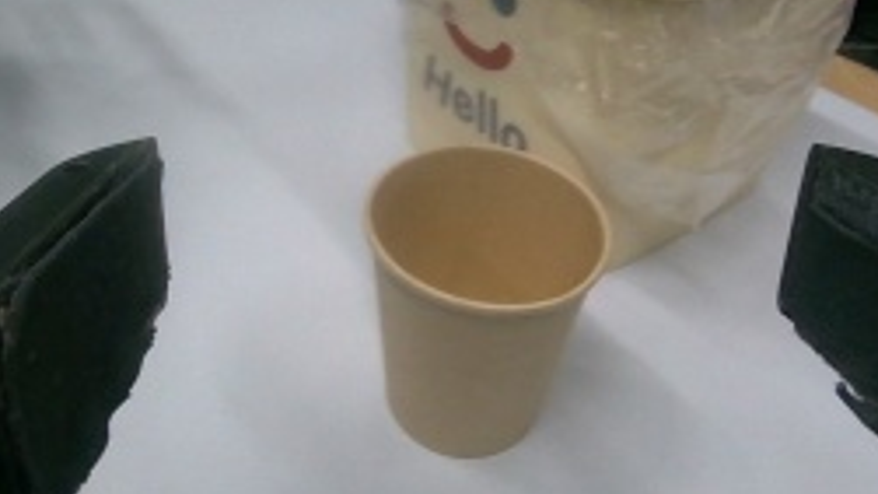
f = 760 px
Query: Is the brown paper cup located at x=487, y=229's width bigger than 0.04 meters?
Result: Yes
Query: How big is the brown paper cup located at x=487, y=229 along its longest side?
Result: Best guess, 0.099 meters.
